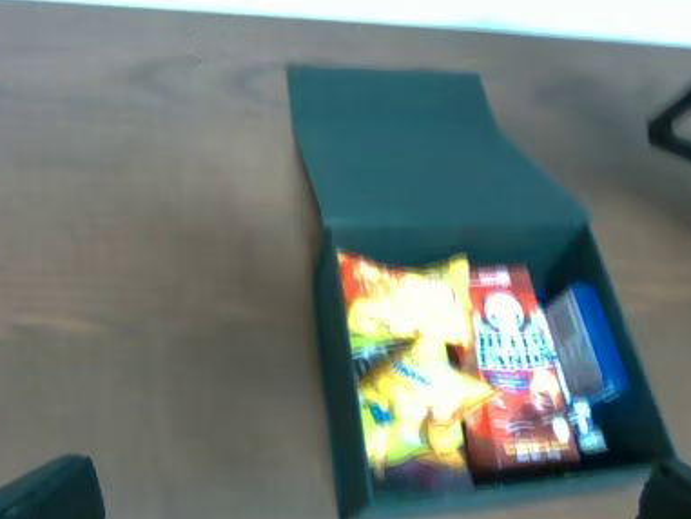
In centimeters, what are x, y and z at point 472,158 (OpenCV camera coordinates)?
(10.9, -8.6, 50.6)

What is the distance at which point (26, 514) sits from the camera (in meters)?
0.076

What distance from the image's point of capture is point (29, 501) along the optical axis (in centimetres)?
7.7

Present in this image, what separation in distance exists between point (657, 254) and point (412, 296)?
28.1 centimetres

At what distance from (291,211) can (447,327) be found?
0.559 feet

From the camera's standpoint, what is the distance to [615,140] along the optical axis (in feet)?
1.973

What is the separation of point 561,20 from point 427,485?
56.3cm

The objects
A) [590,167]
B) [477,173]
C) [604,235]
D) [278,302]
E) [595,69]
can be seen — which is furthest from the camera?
[595,69]

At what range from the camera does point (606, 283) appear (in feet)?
1.341

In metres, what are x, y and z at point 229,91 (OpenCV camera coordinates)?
(-0.106, -0.153, 0.550)

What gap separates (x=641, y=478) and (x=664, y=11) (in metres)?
0.571

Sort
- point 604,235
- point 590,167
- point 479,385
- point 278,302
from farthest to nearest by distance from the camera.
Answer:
point 590,167 → point 604,235 → point 278,302 → point 479,385

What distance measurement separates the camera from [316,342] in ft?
1.420

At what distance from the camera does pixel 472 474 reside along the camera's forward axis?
373 millimetres

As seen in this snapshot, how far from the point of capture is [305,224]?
0.486 metres

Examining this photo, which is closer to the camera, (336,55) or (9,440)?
(9,440)

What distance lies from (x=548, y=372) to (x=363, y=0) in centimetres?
44.5

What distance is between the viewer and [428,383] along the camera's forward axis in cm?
35.4

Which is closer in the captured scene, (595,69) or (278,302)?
(278,302)

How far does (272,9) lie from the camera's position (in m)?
0.628

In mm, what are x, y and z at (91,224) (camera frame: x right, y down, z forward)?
(-193, -26, 455)

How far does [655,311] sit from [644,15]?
1.284 feet

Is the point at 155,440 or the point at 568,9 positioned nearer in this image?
the point at 155,440
